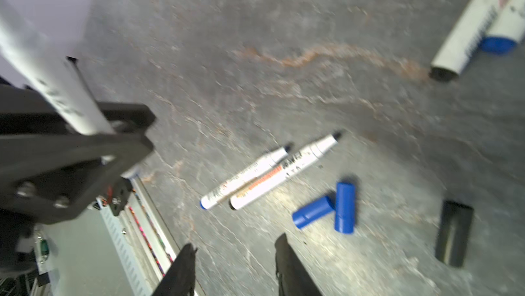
Q: Is the gripper going to be short of the black cap even after moving 1 cm in the direction it points?
[A] Yes
[B] No
A: [A]
Q: Do I correct left or right to get aligned with the black cap?
[A] left
[B] right
A: [B]
